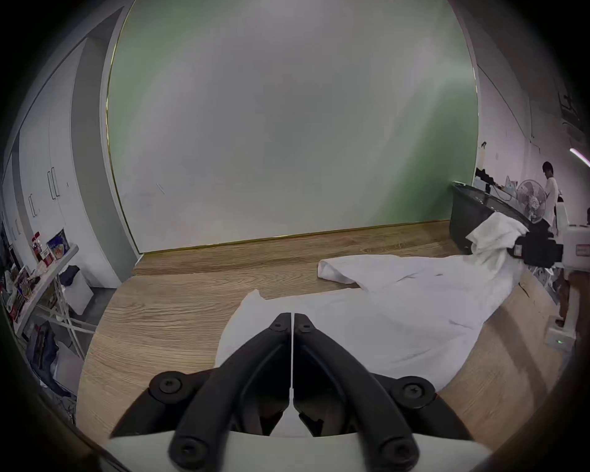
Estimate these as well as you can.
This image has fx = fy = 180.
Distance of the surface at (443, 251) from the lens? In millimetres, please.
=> About 346 mm.
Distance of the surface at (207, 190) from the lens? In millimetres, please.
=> About 320 mm.
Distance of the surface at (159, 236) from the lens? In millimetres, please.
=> About 337 mm.
